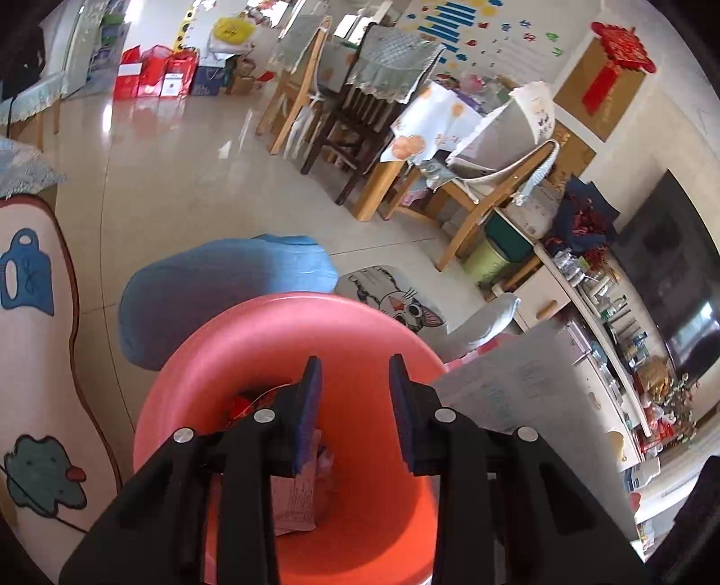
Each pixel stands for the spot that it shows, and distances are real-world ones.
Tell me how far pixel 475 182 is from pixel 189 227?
4.046 ft

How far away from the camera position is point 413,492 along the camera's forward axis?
0.606ft

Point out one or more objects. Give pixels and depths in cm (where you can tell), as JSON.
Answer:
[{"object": "printed paper", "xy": [295, 500]}, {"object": "coral-red plastic bin", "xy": [269, 341], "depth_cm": 19.8}, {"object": "blue cushion", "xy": [224, 283], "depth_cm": 22.6}, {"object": "red wrapper", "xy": [245, 405], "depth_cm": 24.1}]

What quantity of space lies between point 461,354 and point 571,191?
1309 mm

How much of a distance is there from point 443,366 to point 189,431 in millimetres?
187

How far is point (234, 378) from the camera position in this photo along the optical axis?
201mm

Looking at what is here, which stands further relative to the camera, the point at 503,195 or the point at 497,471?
the point at 503,195

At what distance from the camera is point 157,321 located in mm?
188

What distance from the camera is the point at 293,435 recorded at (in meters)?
0.073

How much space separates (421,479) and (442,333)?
1.533ft

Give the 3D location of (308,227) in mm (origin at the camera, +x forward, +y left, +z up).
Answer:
(1160, 204, 286)

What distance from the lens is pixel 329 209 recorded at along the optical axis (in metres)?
1.323

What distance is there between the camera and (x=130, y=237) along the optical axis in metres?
0.732

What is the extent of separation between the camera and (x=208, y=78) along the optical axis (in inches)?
67.54

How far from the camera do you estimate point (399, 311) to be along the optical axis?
616 millimetres

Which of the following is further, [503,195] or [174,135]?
[174,135]

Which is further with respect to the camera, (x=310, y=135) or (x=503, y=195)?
(x=310, y=135)

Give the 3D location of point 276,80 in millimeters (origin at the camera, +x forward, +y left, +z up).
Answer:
(2420, 923, 2504)
